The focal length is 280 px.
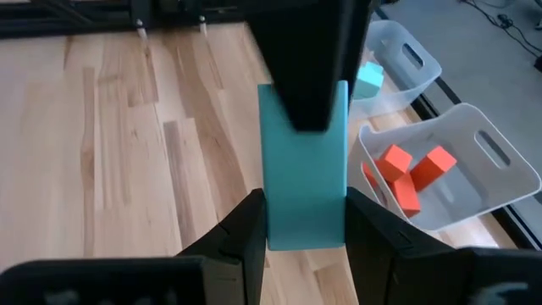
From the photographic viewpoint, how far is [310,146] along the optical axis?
0.097 m

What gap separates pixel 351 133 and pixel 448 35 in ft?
8.520

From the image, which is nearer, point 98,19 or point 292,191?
point 292,191

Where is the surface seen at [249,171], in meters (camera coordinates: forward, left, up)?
(0.372, 0.036, -0.025)

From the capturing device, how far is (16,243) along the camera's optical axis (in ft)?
0.936

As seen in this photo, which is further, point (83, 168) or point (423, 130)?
point (423, 130)

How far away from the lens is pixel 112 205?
0.321 metres

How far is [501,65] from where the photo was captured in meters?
2.229

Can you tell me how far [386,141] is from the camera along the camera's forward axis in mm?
394

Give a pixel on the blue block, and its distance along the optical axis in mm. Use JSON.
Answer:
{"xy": [305, 191], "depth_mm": 98}

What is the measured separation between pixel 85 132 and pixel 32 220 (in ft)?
0.409

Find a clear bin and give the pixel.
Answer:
(491,181)

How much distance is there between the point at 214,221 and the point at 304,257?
114 millimetres

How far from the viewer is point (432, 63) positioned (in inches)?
17.02

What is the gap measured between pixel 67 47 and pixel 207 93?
253mm

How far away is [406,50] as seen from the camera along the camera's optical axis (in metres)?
0.479

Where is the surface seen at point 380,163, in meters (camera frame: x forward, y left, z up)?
(0.343, -0.131, -0.013)

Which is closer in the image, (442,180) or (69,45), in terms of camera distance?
(442,180)

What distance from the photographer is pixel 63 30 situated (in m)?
0.456
